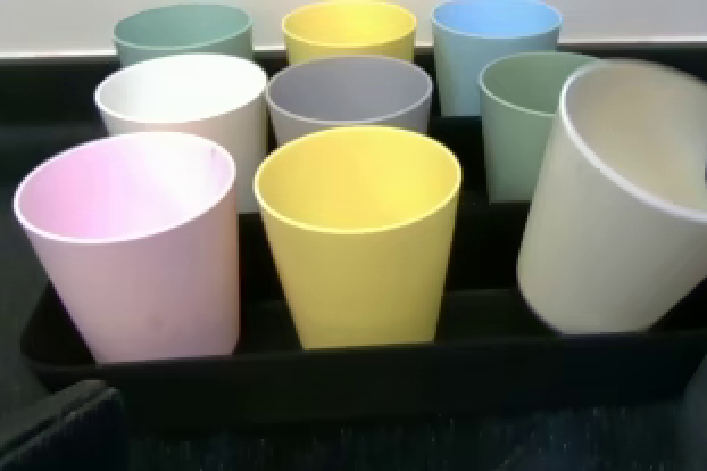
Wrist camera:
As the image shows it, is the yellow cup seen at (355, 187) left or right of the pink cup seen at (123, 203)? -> Right.
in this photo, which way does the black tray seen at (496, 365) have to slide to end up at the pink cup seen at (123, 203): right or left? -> Left.
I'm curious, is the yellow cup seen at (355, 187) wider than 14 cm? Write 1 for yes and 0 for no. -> 0
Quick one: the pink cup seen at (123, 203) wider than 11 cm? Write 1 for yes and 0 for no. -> 0
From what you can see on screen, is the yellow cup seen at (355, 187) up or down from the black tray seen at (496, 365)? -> Up.
